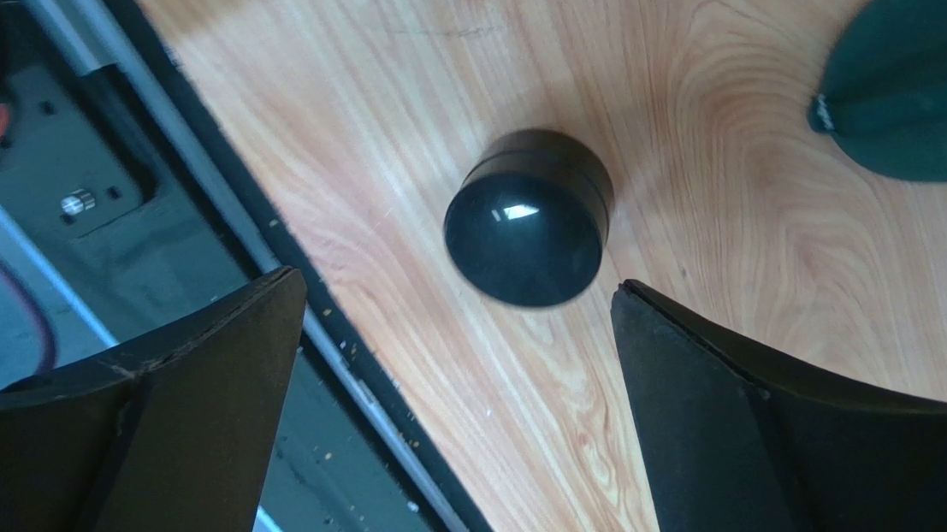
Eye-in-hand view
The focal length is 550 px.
If a plate must go to the left of both the dark green compact near (912, 103) and the black compact near (531, 205) in the image, which one must it go beside, the dark green compact near (912, 103) or the black compact near (531, 205)?
A. the black compact
B. the dark green compact
A
As the camera sees it, on which side, left or right, is the dark green compact near (912, 103) free to be touched without a sideways swipe also catching the black compact near (531, 205)?
A. right
B. left
A
Sorting by position in the frame with the lowest in the image listed first, which of the dark green compact near (912, 103) or the black compact near (531, 205) comes first?
A. the dark green compact
B. the black compact
B
